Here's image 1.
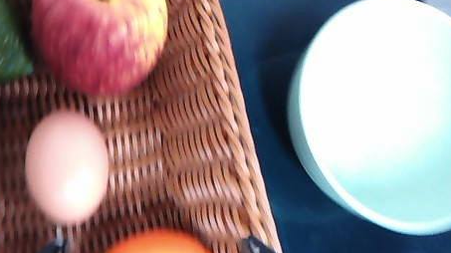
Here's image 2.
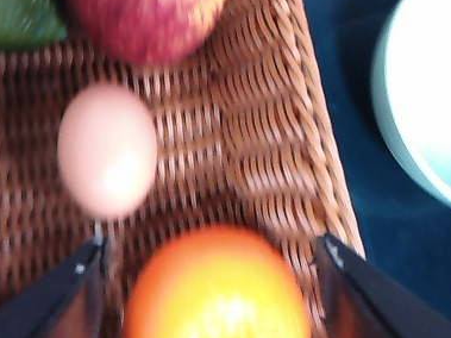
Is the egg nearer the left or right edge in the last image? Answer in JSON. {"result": "left"}
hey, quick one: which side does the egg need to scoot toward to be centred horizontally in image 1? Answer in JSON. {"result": "right"}
